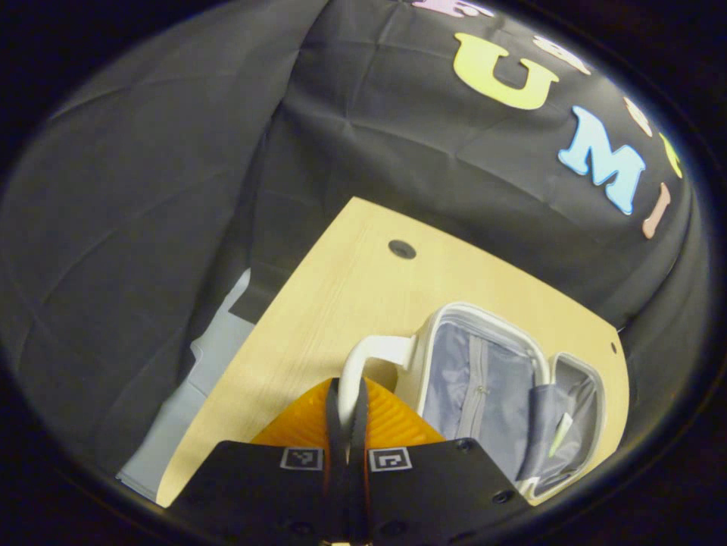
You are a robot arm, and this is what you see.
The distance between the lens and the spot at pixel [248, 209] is 0.940 metres.
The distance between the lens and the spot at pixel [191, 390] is 0.688 metres.
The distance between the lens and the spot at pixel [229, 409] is 0.190 metres.
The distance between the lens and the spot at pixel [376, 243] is 0.510 metres.
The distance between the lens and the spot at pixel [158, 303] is 0.550 metres.
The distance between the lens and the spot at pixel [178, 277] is 0.622 metres.
